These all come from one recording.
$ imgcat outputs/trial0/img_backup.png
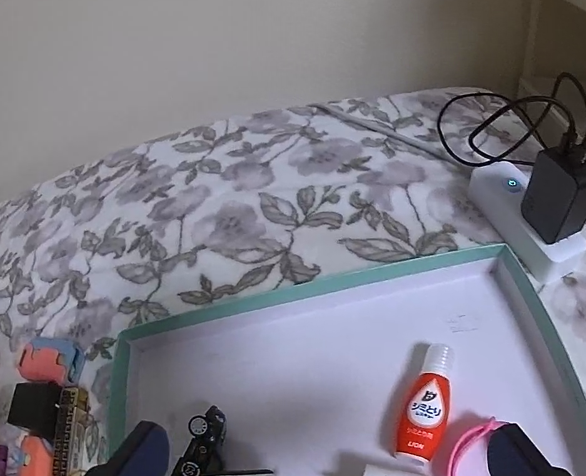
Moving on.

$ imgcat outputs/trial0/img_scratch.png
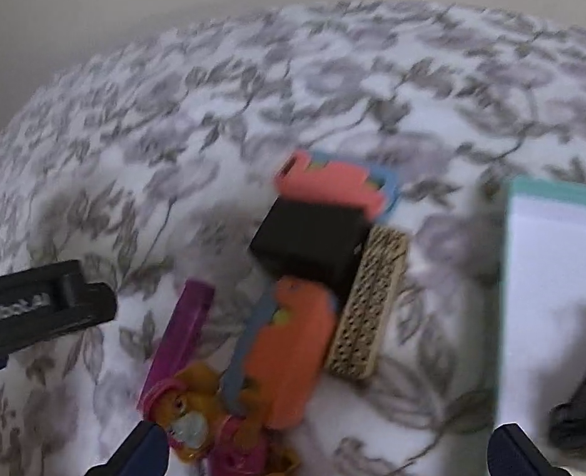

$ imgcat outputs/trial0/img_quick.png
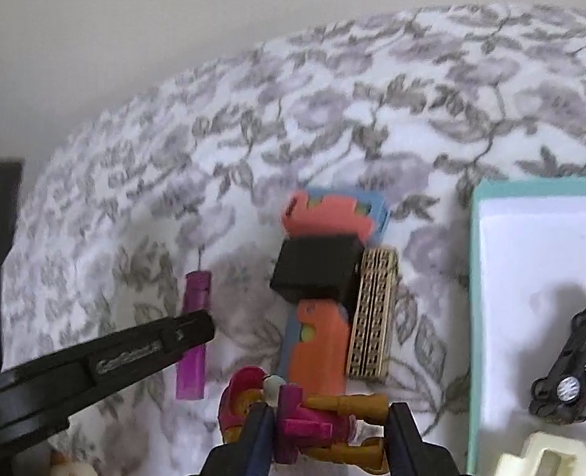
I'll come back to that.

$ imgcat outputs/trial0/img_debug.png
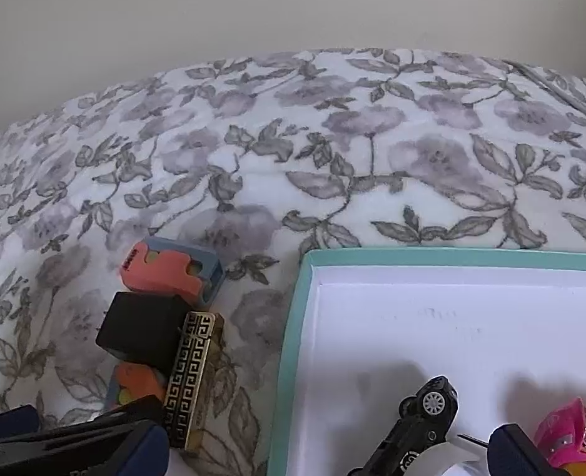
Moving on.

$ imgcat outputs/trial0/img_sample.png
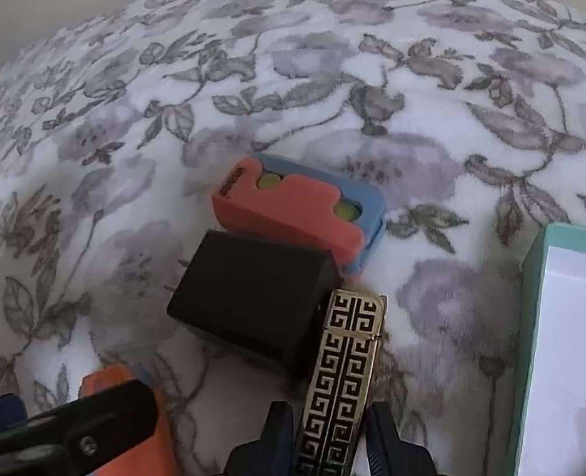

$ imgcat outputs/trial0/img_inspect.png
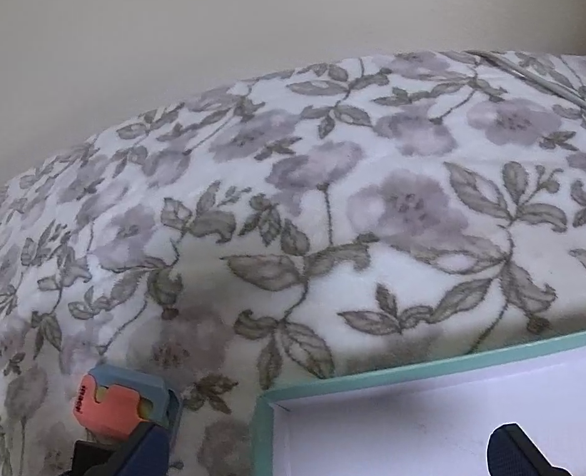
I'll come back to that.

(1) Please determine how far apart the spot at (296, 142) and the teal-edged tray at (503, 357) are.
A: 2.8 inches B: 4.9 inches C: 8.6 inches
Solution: C
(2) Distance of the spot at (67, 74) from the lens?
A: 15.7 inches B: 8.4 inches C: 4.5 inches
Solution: A
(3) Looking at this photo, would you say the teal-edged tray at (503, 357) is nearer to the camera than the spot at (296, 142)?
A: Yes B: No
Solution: A
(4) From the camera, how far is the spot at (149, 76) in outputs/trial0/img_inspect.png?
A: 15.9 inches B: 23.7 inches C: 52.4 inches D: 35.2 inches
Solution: A
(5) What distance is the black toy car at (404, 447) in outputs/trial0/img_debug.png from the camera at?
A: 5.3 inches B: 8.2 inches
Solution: A
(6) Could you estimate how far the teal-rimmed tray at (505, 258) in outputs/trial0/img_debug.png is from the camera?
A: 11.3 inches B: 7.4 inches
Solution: B
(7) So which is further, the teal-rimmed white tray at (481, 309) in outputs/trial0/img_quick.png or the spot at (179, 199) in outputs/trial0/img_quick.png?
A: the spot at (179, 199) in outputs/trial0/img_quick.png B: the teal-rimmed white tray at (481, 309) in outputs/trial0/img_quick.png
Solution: A
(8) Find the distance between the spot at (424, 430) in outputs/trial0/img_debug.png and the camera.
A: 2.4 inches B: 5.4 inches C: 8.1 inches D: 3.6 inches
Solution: B
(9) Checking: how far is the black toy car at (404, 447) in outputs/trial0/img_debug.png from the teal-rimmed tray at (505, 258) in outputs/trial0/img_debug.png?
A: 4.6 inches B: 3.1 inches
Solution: A
